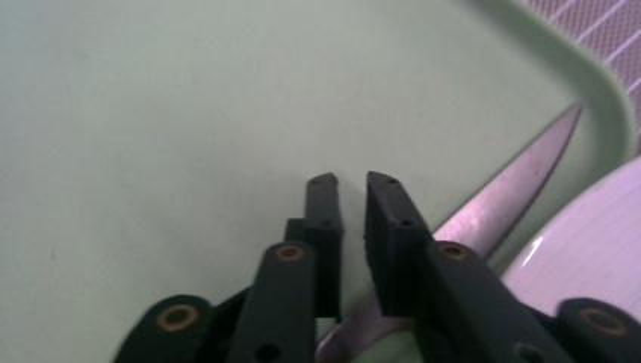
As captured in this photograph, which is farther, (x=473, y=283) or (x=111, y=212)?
(x=111, y=212)

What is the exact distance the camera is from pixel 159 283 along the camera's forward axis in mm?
133

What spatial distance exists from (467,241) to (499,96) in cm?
5.6

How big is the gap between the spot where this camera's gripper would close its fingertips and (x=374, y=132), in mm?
33

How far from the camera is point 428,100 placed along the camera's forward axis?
12.8cm

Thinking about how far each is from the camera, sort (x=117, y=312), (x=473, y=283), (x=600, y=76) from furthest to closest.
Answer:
(x=117, y=312) → (x=600, y=76) → (x=473, y=283)

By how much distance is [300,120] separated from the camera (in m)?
0.13

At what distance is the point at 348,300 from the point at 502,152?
79 millimetres

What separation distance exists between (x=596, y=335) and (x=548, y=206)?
7.4 centimetres

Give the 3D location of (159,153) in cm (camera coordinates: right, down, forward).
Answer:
(-6.9, -1.2, 14.1)

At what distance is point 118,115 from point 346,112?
0.335 feet

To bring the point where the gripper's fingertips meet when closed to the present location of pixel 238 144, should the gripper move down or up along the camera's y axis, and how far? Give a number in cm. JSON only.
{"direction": "up", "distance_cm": 2.2}

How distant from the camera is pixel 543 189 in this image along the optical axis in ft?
0.38

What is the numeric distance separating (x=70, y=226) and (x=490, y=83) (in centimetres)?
18.4

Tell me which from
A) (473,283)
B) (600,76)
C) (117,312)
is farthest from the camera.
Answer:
(117,312)

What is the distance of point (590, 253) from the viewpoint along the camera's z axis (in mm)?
85

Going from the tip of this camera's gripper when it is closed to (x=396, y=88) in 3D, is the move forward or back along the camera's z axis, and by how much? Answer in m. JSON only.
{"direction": "forward", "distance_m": 0.018}

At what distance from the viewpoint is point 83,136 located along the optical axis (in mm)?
147

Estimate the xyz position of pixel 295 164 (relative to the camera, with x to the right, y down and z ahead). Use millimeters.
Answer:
(-10, -7, 132)

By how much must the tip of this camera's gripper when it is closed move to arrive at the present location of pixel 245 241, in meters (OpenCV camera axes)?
(-0.038, 0.017, 0.018)

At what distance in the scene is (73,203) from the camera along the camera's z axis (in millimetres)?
143

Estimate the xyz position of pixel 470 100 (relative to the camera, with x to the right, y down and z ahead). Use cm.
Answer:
(5.8, -3.1, 12.5)

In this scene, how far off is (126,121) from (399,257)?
0.13 meters

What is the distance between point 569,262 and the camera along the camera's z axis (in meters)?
0.09

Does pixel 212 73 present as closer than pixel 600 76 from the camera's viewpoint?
No

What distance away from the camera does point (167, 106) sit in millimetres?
144

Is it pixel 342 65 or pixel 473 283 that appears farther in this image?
pixel 342 65
